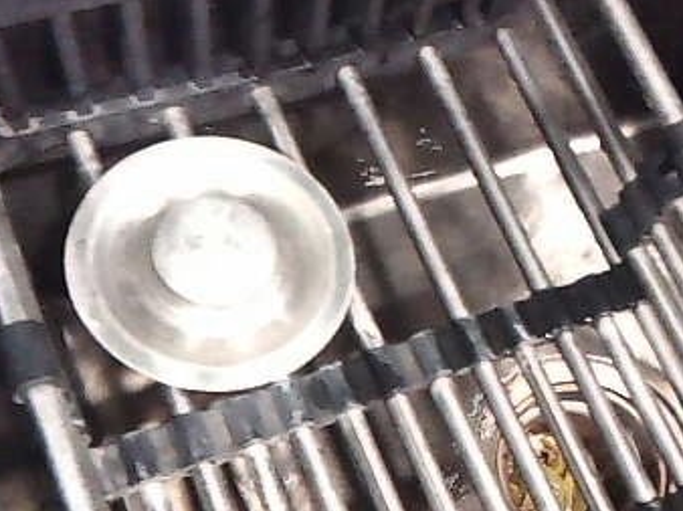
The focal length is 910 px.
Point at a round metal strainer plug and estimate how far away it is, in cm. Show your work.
Location: (209, 261)
Opposite edges: (65, 264), (352, 264)
Apparent span = 352 - 65 = 287 px
True span ≈ 8.6 cm
Distance = focal length × true span / apparent span = 910 × 8.6 / 287 = 27.3 cm
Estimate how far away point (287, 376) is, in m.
0.287
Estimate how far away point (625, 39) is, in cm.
27.7
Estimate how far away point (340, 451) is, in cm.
30.1
